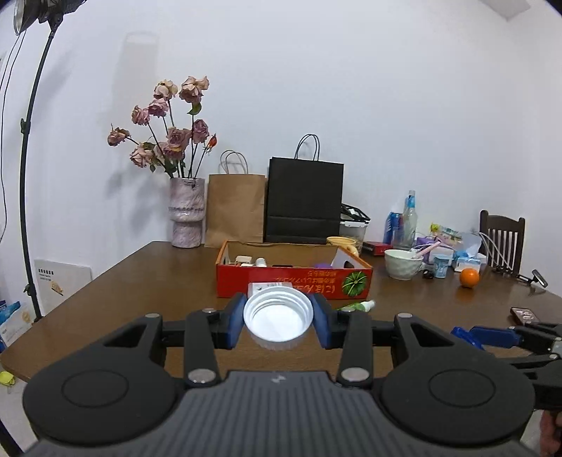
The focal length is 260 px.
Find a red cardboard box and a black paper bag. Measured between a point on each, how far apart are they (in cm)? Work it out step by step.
Red cardboard box: at (295, 280), depth: about 51.8 cm
Black paper bag: at (305, 200), depth: about 87.5 cm
Difference in the image plane: about 21.1 cm
Depth difference = 87.5 - 51.8 = 35.7 cm
Straight-line distance = sqrt(difference in the image plane^2 + depth difference^2) = sqrt(21.1^2 + 35.7^2) = 41.5 cm
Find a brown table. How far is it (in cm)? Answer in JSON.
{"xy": [141, 281], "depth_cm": 54.1}
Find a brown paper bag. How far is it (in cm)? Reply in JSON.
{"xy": [234, 209], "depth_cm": 90.2}
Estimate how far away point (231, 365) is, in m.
0.309
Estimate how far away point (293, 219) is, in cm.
88.1
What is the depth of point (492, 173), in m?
1.038
